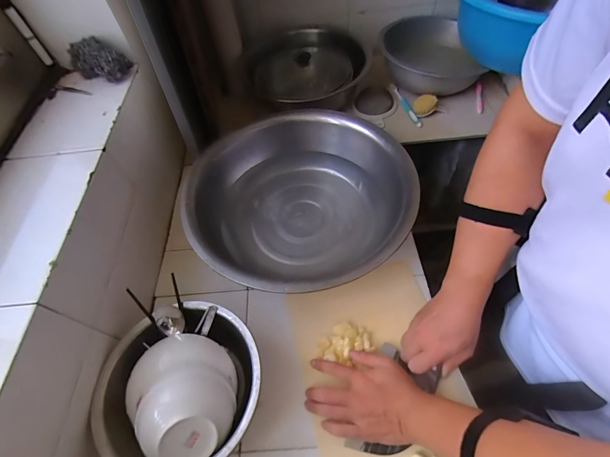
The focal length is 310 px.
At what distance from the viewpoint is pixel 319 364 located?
0.475 metres

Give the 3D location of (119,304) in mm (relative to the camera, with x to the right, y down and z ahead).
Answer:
(-329, 134, 555)

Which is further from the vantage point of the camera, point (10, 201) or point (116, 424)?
point (10, 201)

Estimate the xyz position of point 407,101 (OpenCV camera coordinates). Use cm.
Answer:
(26.8, -33.1, 81.6)

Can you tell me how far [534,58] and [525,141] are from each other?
0.089m

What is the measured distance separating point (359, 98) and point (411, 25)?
0.777ft

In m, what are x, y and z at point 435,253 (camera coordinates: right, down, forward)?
(0.536, 0.101, 1.280)

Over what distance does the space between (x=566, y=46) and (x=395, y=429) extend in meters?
0.464

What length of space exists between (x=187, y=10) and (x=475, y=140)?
85.0cm

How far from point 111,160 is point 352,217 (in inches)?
16.99

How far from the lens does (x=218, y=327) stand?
1.679 ft

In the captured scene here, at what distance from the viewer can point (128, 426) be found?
16.17 inches

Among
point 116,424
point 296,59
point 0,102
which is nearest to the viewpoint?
point 116,424

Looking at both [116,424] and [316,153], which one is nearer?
[116,424]

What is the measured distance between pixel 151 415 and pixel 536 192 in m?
0.543

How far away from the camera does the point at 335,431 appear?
43.2 cm

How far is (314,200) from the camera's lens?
669 millimetres

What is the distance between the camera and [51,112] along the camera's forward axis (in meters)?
0.544

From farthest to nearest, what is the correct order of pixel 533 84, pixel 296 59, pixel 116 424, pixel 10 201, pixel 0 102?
pixel 296 59 > pixel 0 102 > pixel 10 201 > pixel 116 424 > pixel 533 84

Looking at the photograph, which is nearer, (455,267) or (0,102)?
(455,267)

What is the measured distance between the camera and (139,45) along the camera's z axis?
0.568 meters

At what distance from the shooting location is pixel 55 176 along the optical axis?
49.5 centimetres

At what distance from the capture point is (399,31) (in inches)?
33.05
